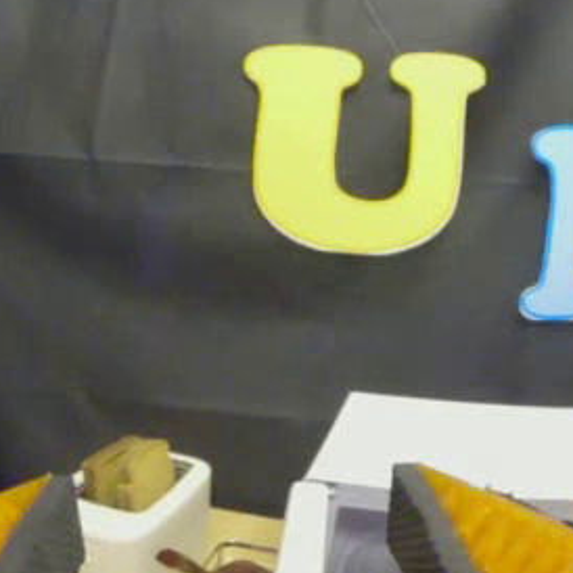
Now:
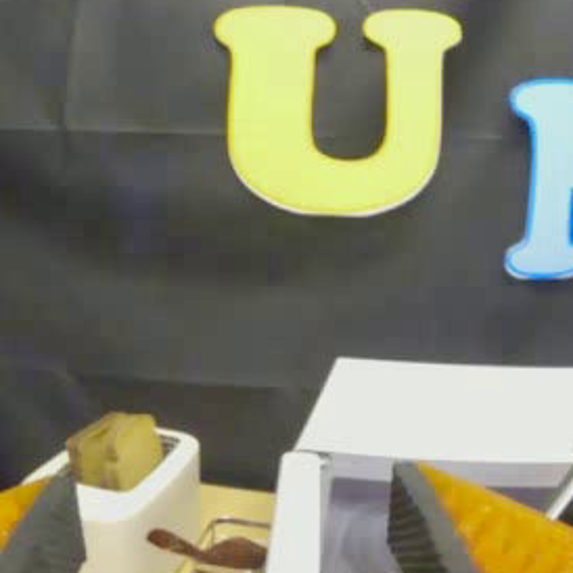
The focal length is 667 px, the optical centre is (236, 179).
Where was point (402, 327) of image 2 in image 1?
[415, 363]
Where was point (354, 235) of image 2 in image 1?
[372, 272]
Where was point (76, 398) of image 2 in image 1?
[92, 421]
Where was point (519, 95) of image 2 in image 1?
[540, 139]
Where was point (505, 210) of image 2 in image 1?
[522, 252]
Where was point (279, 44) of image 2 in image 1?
[306, 83]
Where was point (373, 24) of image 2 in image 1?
[399, 65]
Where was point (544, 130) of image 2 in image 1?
[564, 175]
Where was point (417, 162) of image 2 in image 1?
[437, 203]
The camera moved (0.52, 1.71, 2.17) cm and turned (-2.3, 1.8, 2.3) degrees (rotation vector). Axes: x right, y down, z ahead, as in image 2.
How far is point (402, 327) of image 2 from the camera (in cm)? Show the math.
In image 1: (415, 363)
Lens distortion: too large to triangulate
Depth ≈ 89.2 cm
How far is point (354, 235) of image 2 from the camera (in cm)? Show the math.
In image 1: (372, 272)
Lens distortion: too large to triangulate
Depth ≈ 91.1 cm
